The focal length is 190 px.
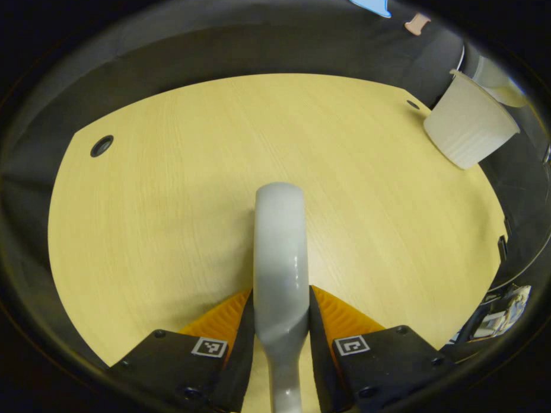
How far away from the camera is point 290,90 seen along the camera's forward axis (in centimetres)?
32.0

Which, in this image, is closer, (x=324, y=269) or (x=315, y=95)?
(x=324, y=269)

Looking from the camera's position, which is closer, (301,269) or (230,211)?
(301,269)

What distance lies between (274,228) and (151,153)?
22.5 centimetres

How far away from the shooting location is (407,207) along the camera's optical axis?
233mm

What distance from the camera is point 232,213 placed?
203mm

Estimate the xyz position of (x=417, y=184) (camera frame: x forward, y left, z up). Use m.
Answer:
(0.255, -0.241, 0.043)

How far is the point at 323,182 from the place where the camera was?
0.231 metres

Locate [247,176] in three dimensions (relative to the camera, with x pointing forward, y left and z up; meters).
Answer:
(0.223, 0.034, 0.041)

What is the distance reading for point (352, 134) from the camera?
27.8cm

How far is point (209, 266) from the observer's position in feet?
0.583

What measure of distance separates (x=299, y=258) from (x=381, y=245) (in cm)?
13.9

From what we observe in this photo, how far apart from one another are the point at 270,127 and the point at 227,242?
7.63 inches

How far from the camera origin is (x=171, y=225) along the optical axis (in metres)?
0.189

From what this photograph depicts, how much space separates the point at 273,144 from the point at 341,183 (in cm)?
10.9

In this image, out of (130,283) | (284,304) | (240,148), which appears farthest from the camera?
(240,148)

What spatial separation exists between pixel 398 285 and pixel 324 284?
10.6cm

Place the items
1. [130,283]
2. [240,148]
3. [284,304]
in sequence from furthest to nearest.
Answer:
[240,148] → [130,283] → [284,304]

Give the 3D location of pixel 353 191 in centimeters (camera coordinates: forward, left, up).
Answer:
(23.2, -10.1, 2.3)

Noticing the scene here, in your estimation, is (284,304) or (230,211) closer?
(284,304)

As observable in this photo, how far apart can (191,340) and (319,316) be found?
80 mm

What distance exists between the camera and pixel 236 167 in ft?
0.740

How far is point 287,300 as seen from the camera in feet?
0.373
